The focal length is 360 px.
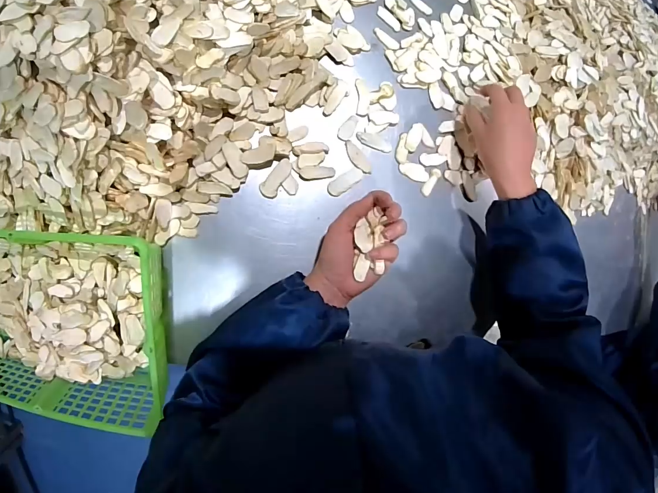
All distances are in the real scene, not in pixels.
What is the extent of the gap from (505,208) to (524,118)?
0.11 metres

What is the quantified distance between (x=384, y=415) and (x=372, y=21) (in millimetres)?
462

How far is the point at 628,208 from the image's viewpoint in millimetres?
528

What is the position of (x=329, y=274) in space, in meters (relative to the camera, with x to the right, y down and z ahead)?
(0.001, 0.030, 0.386)

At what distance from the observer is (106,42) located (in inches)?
8.97

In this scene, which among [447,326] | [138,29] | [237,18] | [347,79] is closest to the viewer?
[138,29]

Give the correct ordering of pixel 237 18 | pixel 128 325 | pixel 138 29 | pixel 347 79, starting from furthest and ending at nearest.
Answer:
pixel 347 79 → pixel 128 325 → pixel 237 18 → pixel 138 29

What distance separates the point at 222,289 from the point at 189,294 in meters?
0.04

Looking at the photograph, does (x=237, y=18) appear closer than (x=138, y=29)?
No

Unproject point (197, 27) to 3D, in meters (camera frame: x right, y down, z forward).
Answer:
(-0.137, -0.224, 0.303)

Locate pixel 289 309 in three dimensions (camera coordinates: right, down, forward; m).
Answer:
(-0.040, 0.065, 0.364)

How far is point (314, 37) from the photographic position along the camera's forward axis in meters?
0.39

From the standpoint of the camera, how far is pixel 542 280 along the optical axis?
343 millimetres

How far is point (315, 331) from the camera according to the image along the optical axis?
1.205 feet

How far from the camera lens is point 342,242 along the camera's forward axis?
1.244 feet

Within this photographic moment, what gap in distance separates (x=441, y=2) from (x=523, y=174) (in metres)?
0.31

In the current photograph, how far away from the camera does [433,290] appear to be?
0.45 m

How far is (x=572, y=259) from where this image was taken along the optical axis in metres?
0.34

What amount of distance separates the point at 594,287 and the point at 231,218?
604mm

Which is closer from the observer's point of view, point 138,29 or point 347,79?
point 138,29

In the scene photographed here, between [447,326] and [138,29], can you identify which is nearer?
[138,29]

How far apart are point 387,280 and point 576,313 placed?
237mm

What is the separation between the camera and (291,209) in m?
0.42
